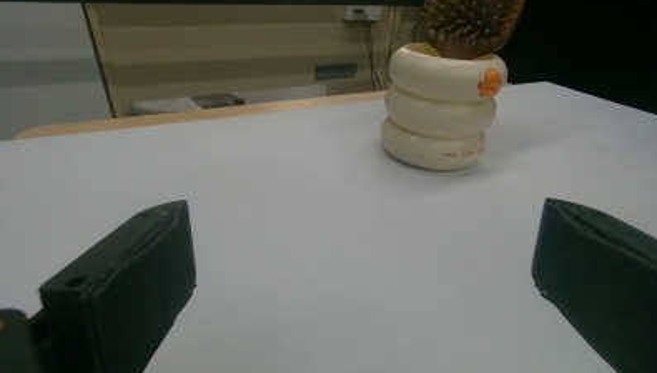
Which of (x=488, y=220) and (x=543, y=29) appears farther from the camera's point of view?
(x=543, y=29)

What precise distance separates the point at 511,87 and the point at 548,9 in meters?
0.717

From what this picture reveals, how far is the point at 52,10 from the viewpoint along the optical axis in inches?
41.41

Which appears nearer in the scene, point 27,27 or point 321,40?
point 27,27

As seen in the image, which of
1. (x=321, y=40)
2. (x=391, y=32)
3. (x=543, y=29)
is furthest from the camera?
(x=391, y=32)

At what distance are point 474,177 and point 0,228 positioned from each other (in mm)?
366

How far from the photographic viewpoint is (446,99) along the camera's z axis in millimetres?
300

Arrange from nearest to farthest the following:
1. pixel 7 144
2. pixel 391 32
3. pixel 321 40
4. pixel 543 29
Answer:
pixel 7 144 → pixel 543 29 → pixel 321 40 → pixel 391 32

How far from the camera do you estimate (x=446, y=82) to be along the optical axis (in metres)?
0.291

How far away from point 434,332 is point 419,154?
0.587 feet

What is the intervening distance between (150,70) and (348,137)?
115.4cm

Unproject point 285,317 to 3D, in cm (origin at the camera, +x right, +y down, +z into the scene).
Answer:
(-2.3, 6.9, 18.8)

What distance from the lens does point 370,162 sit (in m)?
0.347

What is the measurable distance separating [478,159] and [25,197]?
377 millimetres

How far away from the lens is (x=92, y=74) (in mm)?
1176

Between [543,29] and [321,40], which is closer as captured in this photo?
[543,29]

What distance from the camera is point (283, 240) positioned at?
241 millimetres

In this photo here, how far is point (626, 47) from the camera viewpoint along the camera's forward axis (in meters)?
0.887

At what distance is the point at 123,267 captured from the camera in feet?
0.208

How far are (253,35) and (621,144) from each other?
4.119 ft

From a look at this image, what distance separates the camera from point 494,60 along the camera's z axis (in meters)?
0.299

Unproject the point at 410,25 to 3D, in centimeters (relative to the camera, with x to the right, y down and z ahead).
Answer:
(36.7, -72.4, 163.8)

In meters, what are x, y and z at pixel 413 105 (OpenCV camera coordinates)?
(0.073, -0.070, 0.315)
